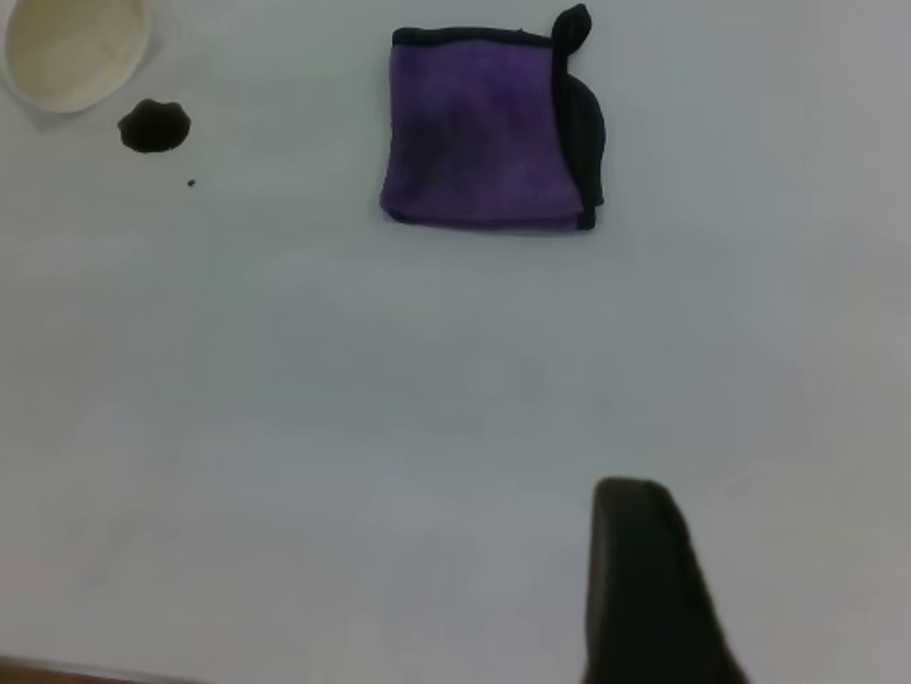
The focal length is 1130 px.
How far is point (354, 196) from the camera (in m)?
0.576
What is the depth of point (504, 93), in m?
0.595
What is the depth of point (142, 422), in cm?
52.2
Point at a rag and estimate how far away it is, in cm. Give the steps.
Pixel: (486, 131)
Edge pixels: (391, 117), (601, 117)
Span in pixels = 601 - 391 = 210 px
Real span ≈ 10.9 cm
Distance = focal length · real span / span in pixels = 1130 · 10.9 / 210 = 58.7 cm
